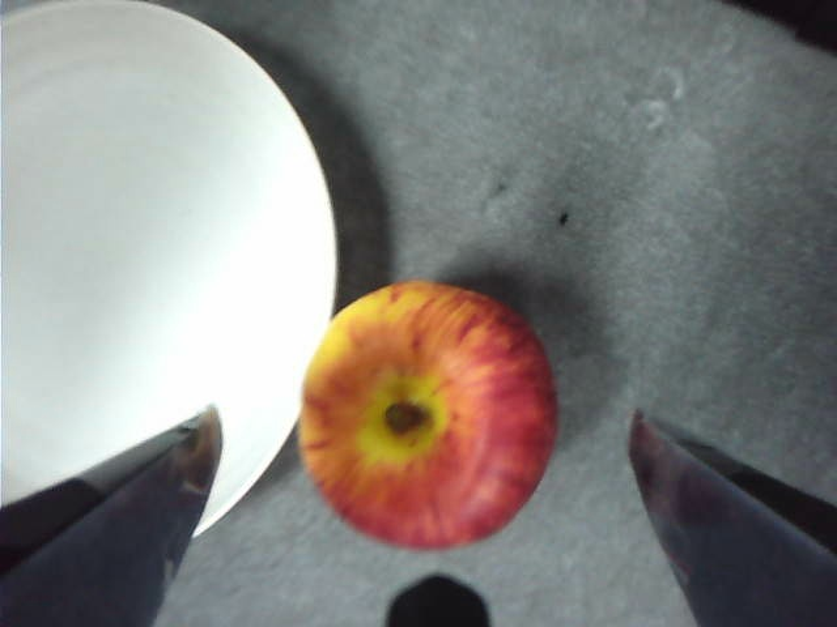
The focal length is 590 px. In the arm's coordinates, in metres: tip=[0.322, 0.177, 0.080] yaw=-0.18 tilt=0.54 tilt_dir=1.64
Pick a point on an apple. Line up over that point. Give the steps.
Apple: at (428, 418)
Where the gripper would land: (433, 424)
Error right in the image: about -0.001 m
Error up in the image: about 0.001 m
Image right, in the arm's axes = (cos(yaw), sin(yaw)) = (cos(-0.18), sin(-0.18)) = (0.984, -0.179)
Image up, in the arm's axes = (-sin(yaw), cos(yaw)) = (0.179, 0.984)
Move = error right * image right + error up * image up = -0.001 * (0.984, -0.179) + 0.001 * (0.179, 0.984) = (-0.001, 0.001) m
Goal = tip + move = (0.322, 0.177) + (-0.001, 0.001) = (0.321, 0.178) m
Length of the move = sqrt((-0.001)^2 + 0.001^2) = 0.001 m
Lined up before the move (within 0.02 m)? 0.001 < 0.02, so yes
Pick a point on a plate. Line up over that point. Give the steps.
Plate: at (170, 254)
Where the gripper would land: (433, 424)
Error right in the image: about -0.110 m
Error up in the image: about 0.060 m
Image right, in the arm's axes = (cos(yaw), sin(yaw)) = (cos(-0.18), sin(-0.18)) = (0.984, -0.179)
Image up, in the arm's axes = (-sin(yaw), cos(yaw)) = (0.179, 0.984)
Move = error right * image right + error up * image up = -0.110 * (0.984, -0.179) + 0.060 * (0.179, 0.984) = (-0.098, 0.079) m
Goal = tip + move = (0.322, 0.177) + (-0.098, 0.079) = (0.224, 0.256) m
Length of the move = sqrt((-0.098)^2 + 0.079^2) = 0.126 m
Lined up before the move (within 0.02 m)? 0.126 >= 0.02, so no
